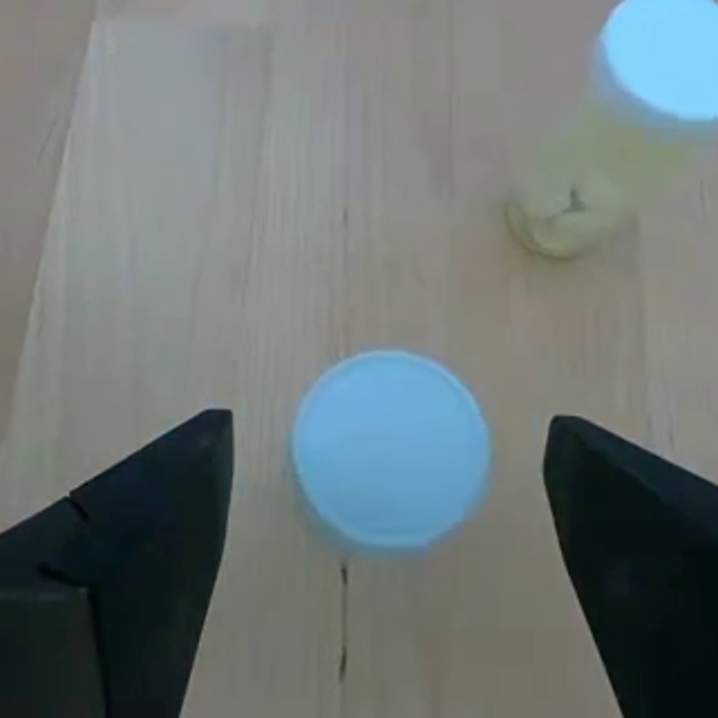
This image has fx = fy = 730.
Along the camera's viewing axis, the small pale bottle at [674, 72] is 116 millimetres out.
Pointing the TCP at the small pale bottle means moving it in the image up.
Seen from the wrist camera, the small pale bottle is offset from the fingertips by 46 millimetres right.
